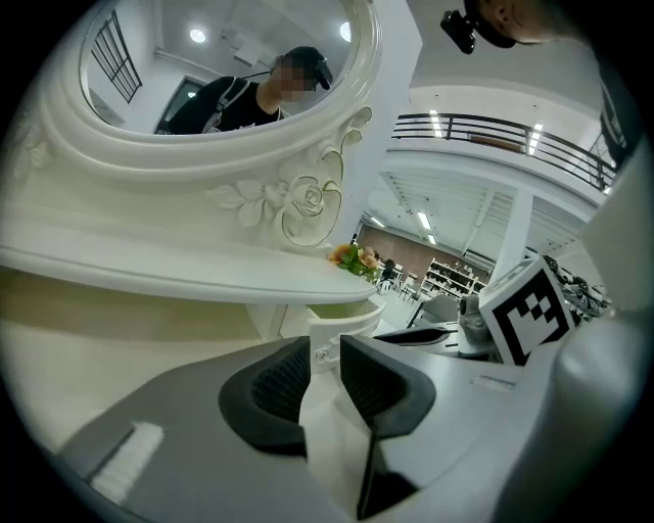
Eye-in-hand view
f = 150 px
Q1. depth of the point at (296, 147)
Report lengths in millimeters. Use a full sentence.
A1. The depth of the point at (296, 147) is 181 millimeters.

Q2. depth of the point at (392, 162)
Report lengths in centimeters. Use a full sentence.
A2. The point at (392, 162) has a depth from the camera of 219.4 centimeters.

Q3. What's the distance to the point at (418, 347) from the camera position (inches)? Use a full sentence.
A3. In camera coordinates, the point at (418, 347) has a depth of 4.7 inches.

